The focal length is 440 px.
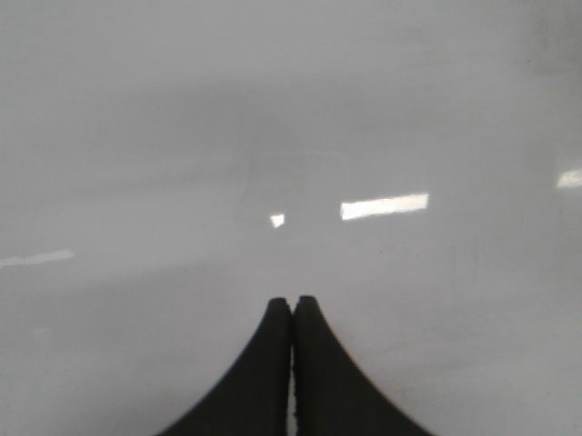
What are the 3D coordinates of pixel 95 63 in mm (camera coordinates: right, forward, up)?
(-77, 173, 56)

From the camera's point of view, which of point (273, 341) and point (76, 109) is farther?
point (76, 109)

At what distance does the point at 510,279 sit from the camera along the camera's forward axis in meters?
0.170

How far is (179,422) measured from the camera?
64mm

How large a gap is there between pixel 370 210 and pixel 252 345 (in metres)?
0.095

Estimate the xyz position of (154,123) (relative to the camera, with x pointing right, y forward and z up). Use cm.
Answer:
(-5.4, 17.2, 3.3)

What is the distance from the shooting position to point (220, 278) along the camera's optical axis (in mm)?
172

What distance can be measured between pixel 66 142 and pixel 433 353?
0.161 m

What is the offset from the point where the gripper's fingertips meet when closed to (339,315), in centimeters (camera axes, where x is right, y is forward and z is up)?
(1.7, 5.3, -0.9)

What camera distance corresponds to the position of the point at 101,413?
0.593 feet

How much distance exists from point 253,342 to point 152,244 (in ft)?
0.317

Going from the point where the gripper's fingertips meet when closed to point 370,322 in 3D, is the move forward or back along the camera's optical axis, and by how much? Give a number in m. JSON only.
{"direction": "forward", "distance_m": 0.053}

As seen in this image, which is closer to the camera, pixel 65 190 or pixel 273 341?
pixel 273 341

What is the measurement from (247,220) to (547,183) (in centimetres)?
11.5

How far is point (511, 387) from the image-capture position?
0.557 feet

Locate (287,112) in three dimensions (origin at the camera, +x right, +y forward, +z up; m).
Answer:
(-0.003, 0.172, 0.037)

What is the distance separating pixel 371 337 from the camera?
0.171 m

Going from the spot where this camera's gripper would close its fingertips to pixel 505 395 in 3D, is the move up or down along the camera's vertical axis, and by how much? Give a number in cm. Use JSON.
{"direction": "down", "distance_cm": 3.9}

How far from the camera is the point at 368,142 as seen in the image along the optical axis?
17.1 centimetres

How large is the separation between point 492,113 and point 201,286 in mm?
130

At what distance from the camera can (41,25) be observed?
0.568 feet

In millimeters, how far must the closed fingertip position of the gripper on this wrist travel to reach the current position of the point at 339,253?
57

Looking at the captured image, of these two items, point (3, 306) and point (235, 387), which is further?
point (3, 306)

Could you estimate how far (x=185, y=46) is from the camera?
173 mm

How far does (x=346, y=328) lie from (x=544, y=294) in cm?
7.5
